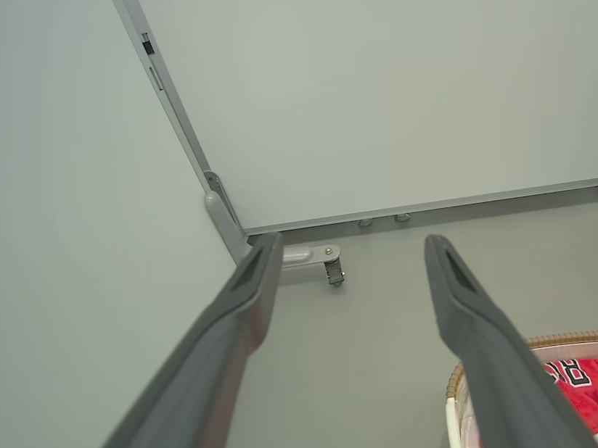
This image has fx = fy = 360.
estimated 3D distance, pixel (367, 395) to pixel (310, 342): 146mm
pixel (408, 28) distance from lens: 561mm
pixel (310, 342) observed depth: 647mm
